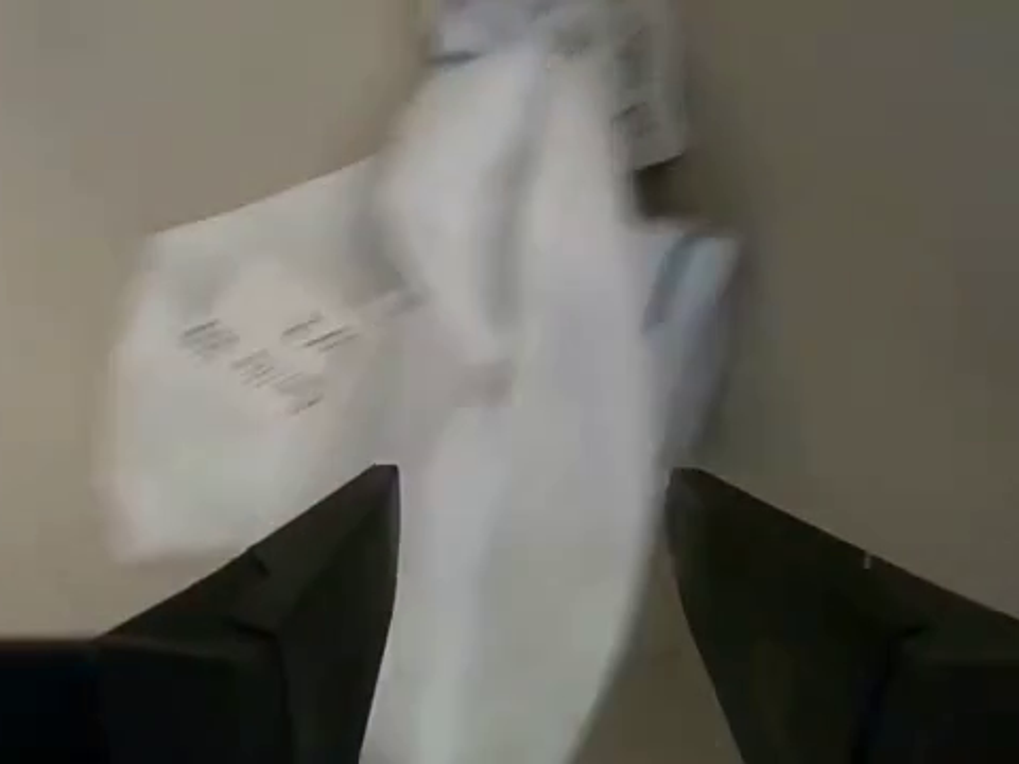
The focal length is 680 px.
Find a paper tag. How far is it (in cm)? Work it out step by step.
Position in the image: (272, 332)
Opposite edges: (222, 296), (328, 387)
Size in the image = sqrt((328 - 222)^2 + (387 - 296)^2) = 140 px
Actual size ≈ 4.6 cm
Distance from the camera = focal length * actual size / size in the image = 680 * 4.6 / 140 = 22.3 cm
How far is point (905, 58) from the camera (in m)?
0.269
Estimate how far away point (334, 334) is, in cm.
22.9
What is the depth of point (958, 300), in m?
0.281
